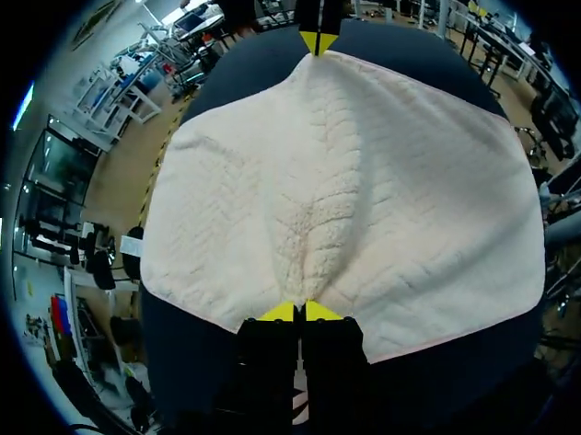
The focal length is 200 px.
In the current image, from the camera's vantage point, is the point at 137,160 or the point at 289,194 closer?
the point at 289,194

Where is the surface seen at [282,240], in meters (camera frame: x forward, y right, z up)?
(0.156, -0.007, -0.018)

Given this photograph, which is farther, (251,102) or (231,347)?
(251,102)

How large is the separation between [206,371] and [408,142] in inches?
13.90

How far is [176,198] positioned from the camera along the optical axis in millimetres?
257

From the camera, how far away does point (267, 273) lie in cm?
18.9

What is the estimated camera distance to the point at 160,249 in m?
0.24

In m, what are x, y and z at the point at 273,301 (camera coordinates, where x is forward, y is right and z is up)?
(0.179, -0.017, -0.082)

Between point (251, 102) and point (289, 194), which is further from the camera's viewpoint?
point (251, 102)

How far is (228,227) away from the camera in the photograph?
0.711 feet

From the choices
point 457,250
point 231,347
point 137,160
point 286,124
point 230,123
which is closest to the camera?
point 457,250

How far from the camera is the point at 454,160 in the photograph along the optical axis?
0.14 m

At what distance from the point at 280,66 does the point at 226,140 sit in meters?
0.20

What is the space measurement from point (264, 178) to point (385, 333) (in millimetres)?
197

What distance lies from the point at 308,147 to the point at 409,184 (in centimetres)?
10.1

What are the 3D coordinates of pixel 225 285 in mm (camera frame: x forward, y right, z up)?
(199, -73, -75)

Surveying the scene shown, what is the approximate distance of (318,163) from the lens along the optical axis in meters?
0.17

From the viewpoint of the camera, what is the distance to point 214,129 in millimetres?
274

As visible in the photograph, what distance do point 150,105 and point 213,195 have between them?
263.7 cm

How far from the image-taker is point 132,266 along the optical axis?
76.7 centimetres

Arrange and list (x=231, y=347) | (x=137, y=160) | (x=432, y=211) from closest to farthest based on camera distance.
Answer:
(x=432, y=211), (x=231, y=347), (x=137, y=160)

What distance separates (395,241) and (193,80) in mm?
2487

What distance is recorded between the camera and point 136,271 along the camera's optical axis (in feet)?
2.46
